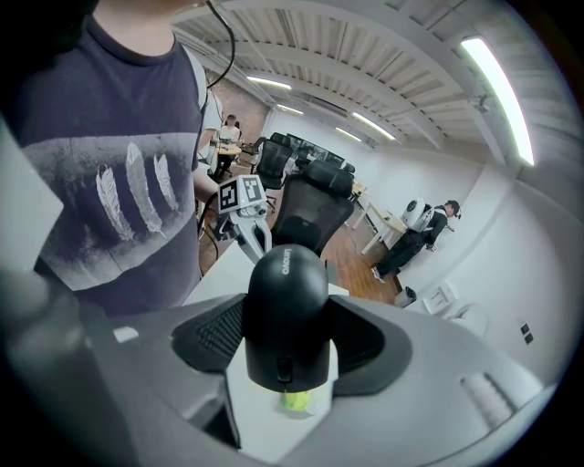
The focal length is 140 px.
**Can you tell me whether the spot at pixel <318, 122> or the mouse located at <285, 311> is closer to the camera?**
the mouse located at <285, 311>

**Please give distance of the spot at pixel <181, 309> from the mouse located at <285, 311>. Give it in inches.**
2.7in

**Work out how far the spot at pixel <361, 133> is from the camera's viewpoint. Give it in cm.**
397.1cm

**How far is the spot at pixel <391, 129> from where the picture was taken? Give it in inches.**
103.0in

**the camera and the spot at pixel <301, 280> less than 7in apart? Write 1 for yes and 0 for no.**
1

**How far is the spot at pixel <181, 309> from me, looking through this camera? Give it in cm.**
6.3cm

